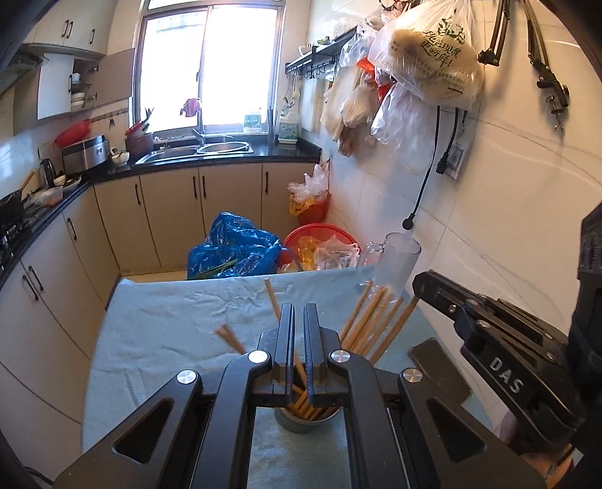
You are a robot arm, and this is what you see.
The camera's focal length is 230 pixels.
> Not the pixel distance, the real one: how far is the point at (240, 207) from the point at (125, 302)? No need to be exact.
approximately 1.0 m
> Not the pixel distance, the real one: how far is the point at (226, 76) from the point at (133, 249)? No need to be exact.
approximately 1.4 m
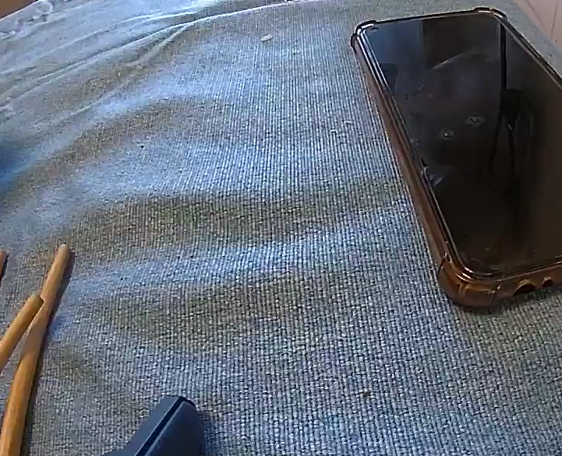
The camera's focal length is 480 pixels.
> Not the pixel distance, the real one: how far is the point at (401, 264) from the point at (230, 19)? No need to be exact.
approximately 0.2 m
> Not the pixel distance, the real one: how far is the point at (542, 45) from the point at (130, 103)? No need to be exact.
approximately 0.2 m
